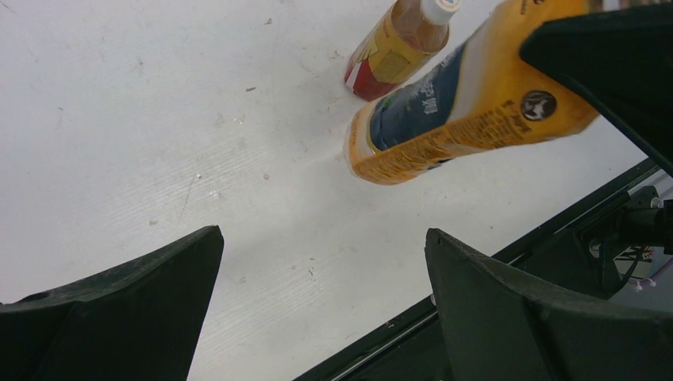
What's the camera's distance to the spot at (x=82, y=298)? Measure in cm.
It's 7.2 cm away.

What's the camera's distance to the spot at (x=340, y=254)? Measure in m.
Around 0.443 m.

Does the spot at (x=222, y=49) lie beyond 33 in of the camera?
no

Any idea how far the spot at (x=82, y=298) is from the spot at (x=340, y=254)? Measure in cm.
roughly 38.0 cm

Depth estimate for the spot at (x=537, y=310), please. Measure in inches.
Maybe 2.7 in.

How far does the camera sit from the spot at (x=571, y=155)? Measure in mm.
About 567 mm from the camera.

